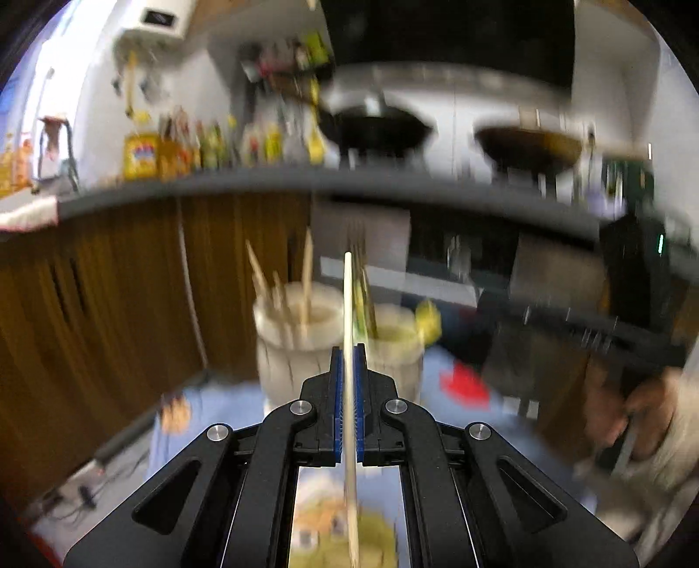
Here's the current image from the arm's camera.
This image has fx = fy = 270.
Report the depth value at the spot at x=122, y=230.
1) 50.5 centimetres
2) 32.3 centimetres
1) 50.5 centimetres
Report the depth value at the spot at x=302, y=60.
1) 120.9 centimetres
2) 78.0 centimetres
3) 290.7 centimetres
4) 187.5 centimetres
2) 78.0 centimetres
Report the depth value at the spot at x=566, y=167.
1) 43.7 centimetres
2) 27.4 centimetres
1) 43.7 centimetres
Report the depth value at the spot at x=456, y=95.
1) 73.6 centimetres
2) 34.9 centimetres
1) 73.6 centimetres
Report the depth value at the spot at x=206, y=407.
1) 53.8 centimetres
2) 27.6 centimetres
2) 27.6 centimetres
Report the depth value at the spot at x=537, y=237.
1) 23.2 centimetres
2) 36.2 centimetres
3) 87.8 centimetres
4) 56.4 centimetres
2) 36.2 centimetres
